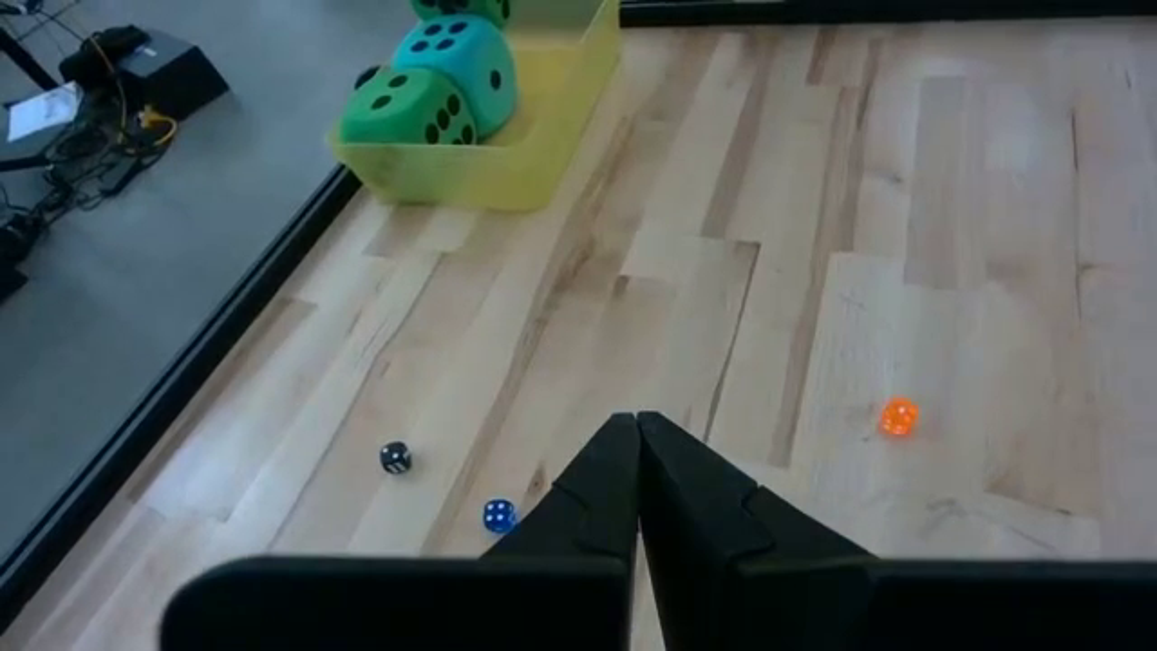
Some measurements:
From the viewpoint of this photo, the green die at x=407, y=109 is 437 millimeters away.
The true width of the green die at x=407, y=109 is 92 millimeters.
